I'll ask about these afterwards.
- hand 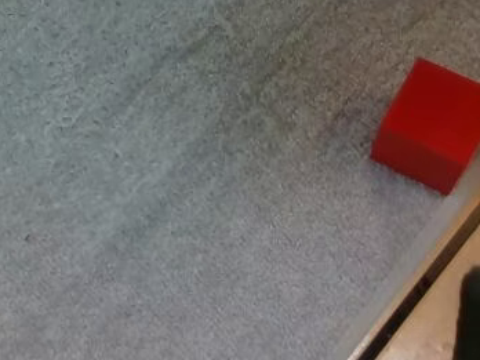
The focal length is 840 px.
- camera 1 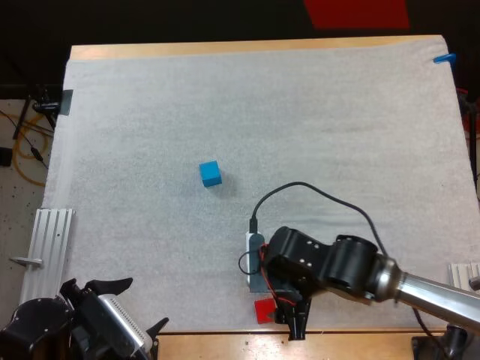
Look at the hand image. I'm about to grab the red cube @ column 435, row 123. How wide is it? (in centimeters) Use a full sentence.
The red cube @ column 435, row 123 has a width of 4.0 cm.

